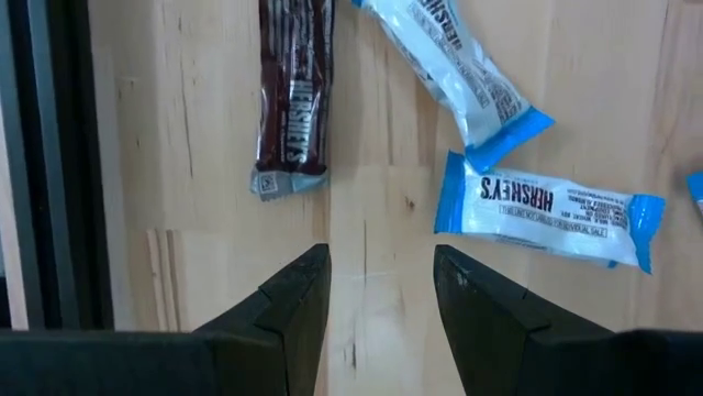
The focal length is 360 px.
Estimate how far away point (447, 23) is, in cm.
12.5
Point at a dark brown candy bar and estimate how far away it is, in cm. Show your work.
Position in the image: (297, 21)
Endpoints: (261, 98), (328, 101)
Size in the image = √((328 − 261)² + (101 − 98)²) = 67 px
Actual size ≈ 2.5 cm
Distance from the camera = focal length × actual size ÷ size in the image = 360 × 2.5 ÷ 67 = 13.4 cm
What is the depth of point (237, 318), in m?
0.062
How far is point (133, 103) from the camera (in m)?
0.142
